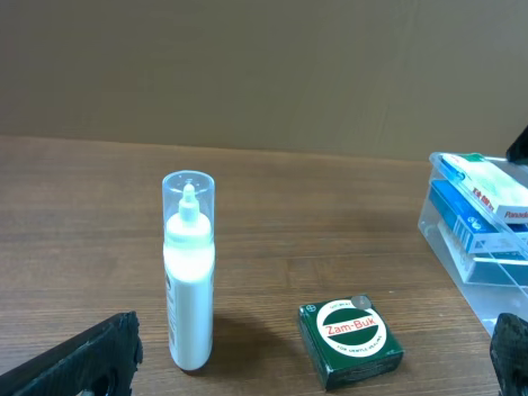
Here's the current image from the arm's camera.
Query: How much space is there between your fingertips and the white calamine lotion bottle at (188, 185)?
A: 67.9 centimetres
B: 30.9 centimetres
C: 14.1 centimetres
Result: C
Query: What is the distance that the fingertips are from the green Zam-Buk box at (351, 342)?
A: 42.9 centimetres
B: 28.9 centimetres
C: 19.4 centimetres
Result: C
